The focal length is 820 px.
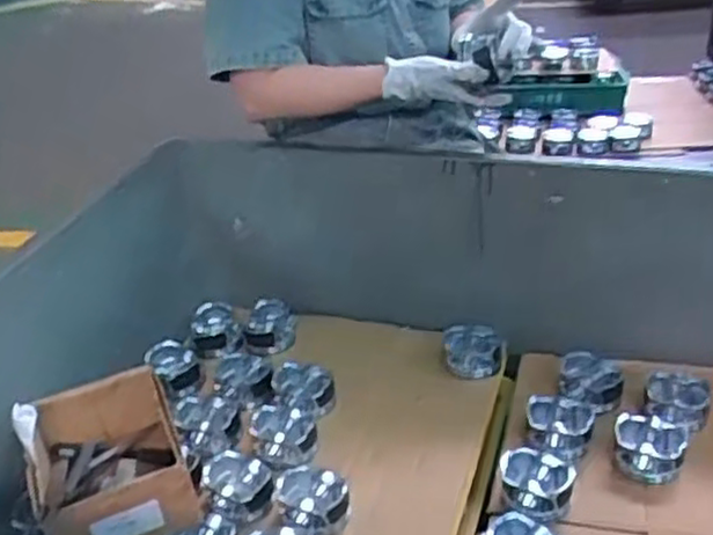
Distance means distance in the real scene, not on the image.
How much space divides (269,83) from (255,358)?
37.8cm

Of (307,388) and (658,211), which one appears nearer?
(658,211)

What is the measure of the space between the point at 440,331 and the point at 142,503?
49.5 centimetres

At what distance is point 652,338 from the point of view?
1.083m

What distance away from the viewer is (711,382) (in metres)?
0.993

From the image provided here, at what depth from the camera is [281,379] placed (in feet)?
3.661

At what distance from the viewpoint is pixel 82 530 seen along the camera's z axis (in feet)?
2.792

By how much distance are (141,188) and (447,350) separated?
0.472 metres

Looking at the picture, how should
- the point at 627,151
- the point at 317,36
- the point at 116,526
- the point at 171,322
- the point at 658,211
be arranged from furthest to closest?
the point at 627,151 → the point at 171,322 → the point at 317,36 → the point at 658,211 → the point at 116,526

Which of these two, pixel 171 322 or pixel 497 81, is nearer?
pixel 497 81

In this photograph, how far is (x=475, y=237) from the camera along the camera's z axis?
1073 mm

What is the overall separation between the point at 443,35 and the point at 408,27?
0.239 ft

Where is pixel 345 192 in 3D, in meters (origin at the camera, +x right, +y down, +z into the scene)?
(-0.015, -0.102, 1.115)

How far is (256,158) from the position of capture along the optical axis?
3.747 feet

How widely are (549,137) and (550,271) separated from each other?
1140 mm

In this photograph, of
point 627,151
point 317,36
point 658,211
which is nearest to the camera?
point 658,211

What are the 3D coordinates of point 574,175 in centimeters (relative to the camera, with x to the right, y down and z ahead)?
(26.6, -11.3, 98.3)

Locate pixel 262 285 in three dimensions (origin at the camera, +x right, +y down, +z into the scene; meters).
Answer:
(-0.141, 0.027, 1.236)

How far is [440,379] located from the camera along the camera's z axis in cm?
113.1

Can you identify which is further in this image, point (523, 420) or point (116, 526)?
point (523, 420)

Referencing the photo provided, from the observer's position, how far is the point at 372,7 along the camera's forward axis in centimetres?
106.4

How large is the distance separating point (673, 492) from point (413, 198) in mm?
480

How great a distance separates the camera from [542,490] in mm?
914
